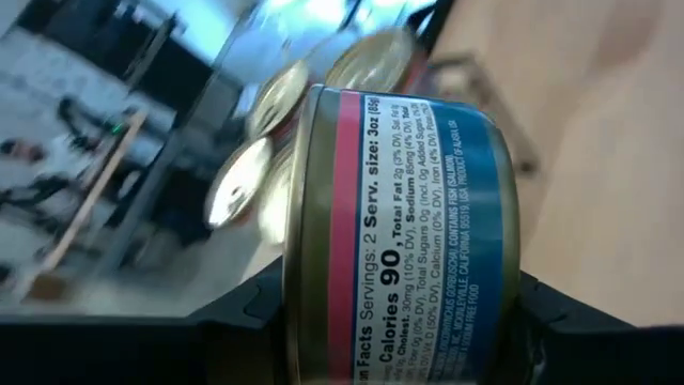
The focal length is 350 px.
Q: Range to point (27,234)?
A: Looks like 262.7 centimetres.
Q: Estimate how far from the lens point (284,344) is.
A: I'd estimate 6.9 centimetres.
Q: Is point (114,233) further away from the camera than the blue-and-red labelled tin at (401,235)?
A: Yes
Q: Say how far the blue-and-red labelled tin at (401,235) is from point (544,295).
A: Estimated: 3.2 centimetres.
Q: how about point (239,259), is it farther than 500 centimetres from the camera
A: No
